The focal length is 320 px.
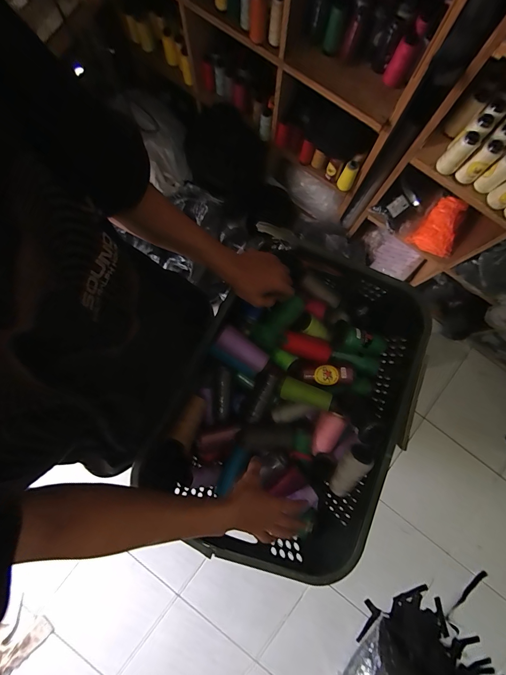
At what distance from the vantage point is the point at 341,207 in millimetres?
1261

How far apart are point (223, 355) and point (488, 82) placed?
2.961 feet

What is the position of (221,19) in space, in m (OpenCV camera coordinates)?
(-0.085, -0.847, 0.845)

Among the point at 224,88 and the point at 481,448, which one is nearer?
the point at 224,88

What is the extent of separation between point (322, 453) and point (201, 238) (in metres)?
0.477

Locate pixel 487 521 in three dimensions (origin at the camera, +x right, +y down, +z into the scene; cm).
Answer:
(97.9, 76.8, 132.4)

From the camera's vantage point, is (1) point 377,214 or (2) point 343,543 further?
(1) point 377,214

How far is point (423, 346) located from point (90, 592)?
152.7 centimetres

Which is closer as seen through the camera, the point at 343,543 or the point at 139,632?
the point at 343,543

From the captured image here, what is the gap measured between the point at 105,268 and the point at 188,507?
0.331 meters

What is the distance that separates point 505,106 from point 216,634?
1923 mm

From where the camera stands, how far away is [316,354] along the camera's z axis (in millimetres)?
662

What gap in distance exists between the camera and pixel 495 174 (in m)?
0.765

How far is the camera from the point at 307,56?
0.813 meters

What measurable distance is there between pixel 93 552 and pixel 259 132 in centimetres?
125.9

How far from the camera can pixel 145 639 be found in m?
1.225

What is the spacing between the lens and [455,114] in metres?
0.771

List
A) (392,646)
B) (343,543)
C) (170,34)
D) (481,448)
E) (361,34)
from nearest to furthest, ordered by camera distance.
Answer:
(343,543)
(361,34)
(170,34)
(392,646)
(481,448)

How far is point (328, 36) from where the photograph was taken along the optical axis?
0.795 meters

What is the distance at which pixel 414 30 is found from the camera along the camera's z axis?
0.729m

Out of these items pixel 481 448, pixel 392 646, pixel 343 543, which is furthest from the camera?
pixel 481 448

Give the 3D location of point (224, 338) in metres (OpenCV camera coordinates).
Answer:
(-0.055, 0.002, 0.623)

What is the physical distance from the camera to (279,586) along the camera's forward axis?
1.254 m
